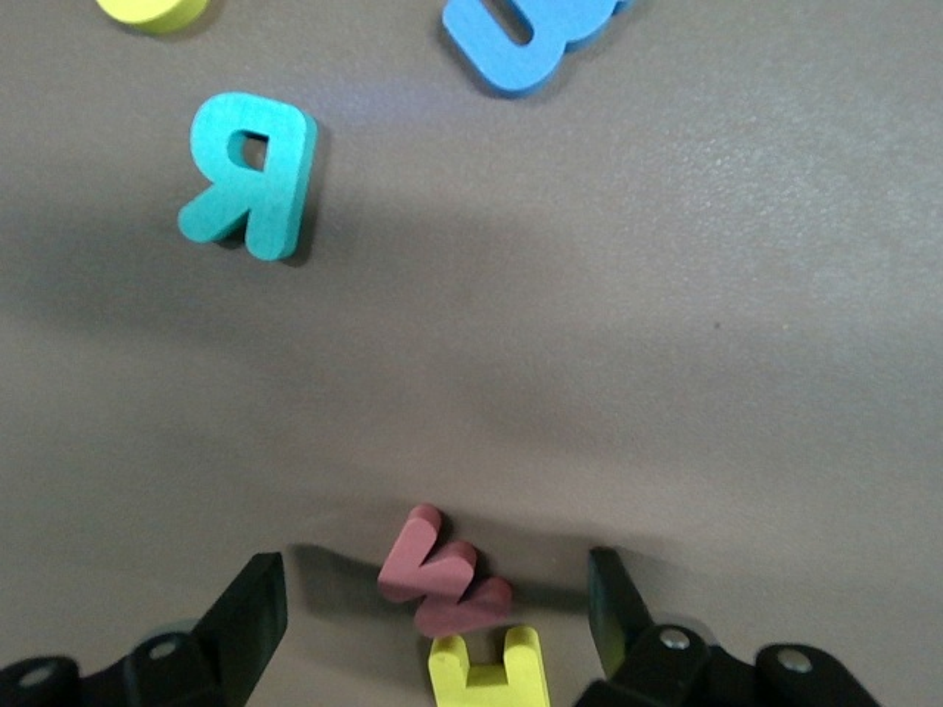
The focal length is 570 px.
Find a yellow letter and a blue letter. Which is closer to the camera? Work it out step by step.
Yellow letter: pixel (486, 670), depth ≈ 15.3 cm
Blue letter: pixel (525, 39), depth ≈ 12.2 cm
Comparison: 12.2 < 15.3
Answer: blue letter
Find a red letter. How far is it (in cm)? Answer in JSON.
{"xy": [442, 570], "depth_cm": 14.3}
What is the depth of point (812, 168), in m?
0.12
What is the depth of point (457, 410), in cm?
14.1
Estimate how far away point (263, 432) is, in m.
0.15
